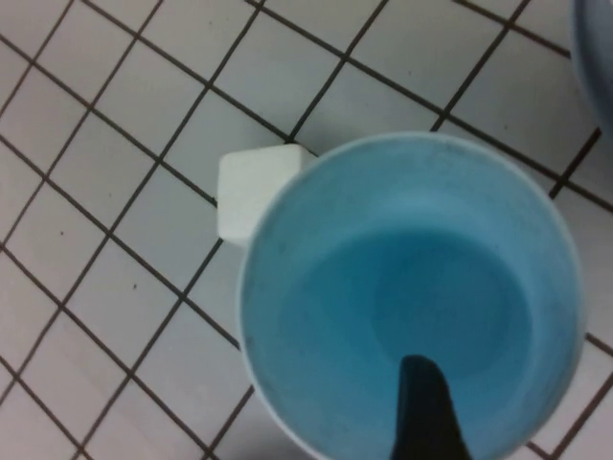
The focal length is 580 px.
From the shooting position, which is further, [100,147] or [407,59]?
[100,147]

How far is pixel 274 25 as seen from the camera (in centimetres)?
25.5

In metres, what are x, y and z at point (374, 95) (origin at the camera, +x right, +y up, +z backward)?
(0.030, 0.057, -0.234)

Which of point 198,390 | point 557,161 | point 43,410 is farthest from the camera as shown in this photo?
point 43,410

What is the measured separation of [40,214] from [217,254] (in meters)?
0.10

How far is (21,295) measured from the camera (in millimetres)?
281

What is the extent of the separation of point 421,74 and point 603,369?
0.12m

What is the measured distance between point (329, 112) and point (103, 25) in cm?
13.0

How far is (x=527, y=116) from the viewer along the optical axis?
0.697 ft

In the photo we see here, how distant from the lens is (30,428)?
27.0 cm

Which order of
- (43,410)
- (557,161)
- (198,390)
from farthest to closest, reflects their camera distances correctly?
(43,410)
(198,390)
(557,161)

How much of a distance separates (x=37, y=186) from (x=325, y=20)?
0.520 feet

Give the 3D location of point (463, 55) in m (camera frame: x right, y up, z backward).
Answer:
(0.062, 0.069, -0.222)

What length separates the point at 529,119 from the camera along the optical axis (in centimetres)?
21.2

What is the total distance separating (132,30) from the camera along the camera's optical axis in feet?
0.92

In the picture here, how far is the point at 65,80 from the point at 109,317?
122 millimetres

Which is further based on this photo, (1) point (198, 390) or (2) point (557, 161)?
(1) point (198, 390)

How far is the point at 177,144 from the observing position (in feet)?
0.86

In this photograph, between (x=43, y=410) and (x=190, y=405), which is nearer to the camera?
(x=190, y=405)

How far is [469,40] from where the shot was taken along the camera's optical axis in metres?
0.22

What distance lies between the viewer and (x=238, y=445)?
9.28 inches

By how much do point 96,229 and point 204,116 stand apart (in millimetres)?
73

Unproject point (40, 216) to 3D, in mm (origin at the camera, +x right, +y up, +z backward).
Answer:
(-124, 10, -280)
